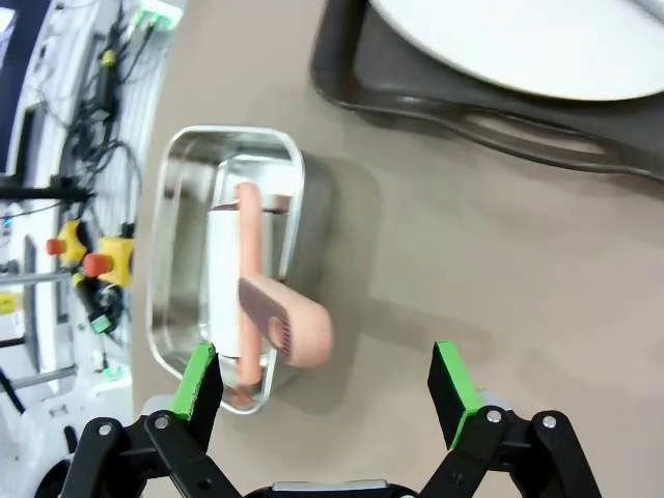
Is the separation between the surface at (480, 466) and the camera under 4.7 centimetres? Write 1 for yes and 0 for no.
0

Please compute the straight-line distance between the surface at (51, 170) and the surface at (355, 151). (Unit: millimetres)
888 millimetres.

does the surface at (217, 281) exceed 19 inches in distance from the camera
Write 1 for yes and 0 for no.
0

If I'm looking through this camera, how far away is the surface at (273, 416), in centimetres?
28.7 centimetres.

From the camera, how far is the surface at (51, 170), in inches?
29.1 inches.

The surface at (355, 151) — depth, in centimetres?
24.3 centimetres.

